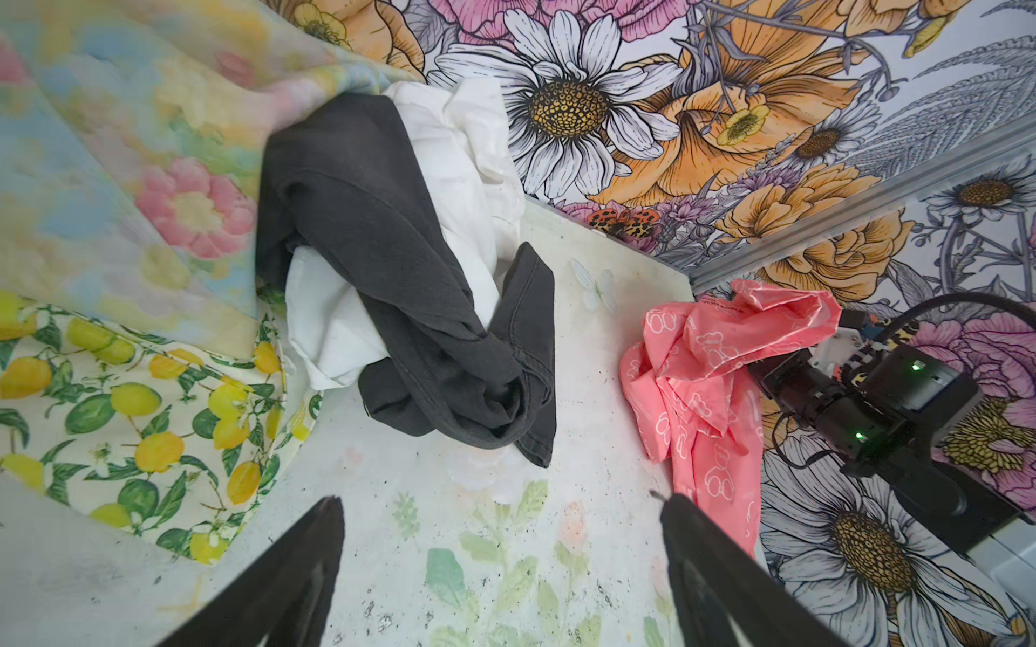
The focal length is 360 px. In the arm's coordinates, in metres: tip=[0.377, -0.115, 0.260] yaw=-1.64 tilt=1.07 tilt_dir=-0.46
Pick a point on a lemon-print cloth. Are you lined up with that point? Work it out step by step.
Lemon-print cloth: pixel (156, 432)
Where the gripper would land if it went straight down: (312, 522)
Gap right in the image ≈ -0.105 m
Gap up in the image ≈ 0.048 m
Image right, in the arm's axes = (cos(yaw), sin(yaw)) = (cos(-1.64), sin(-1.64)) = (-0.069, -0.998)
Image up, in the arm's axes = (-sin(yaw), cos(yaw)) = (0.998, -0.069)
Move = gap right × image right + gap up × image up = -0.105 × (-0.069, -0.998) + 0.048 × (0.998, -0.069) = (0.055, 0.101) m
New position = tip + move = (0.377, -0.115) + (0.055, 0.101) = (0.432, -0.014) m
Distance to move = √(0.055² + 0.101²) = 0.115 m
Lined up (within 0.02 m)? 0.115 ≥ 0.02, so no
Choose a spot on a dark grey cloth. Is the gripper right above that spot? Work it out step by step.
Dark grey cloth: pixel (462, 380)
Where the gripper would land if it went straight down: (312, 522)
Gap right in the image ≈ 0.056 m
Gap up in the image ≈ 0.080 m
Image right, in the arm's axes = (cos(yaw), sin(yaw)) = (cos(-1.64), sin(-1.64)) = (-0.069, -0.998)
Image up, in the arm's axes = (-sin(yaw), cos(yaw)) = (0.998, -0.069)
Move = gap right × image right + gap up × image up = 0.056 × (-0.069, -0.998) + 0.080 × (0.998, -0.069) = (0.076, -0.061) m
New position = tip + move = (0.377, -0.115) + (0.076, -0.061) = (0.453, -0.176) m
Distance to move = √(0.076² + (-0.061)²) = 0.097 m
Lined up (within 0.02 m)? 0.097 ≥ 0.02, so no
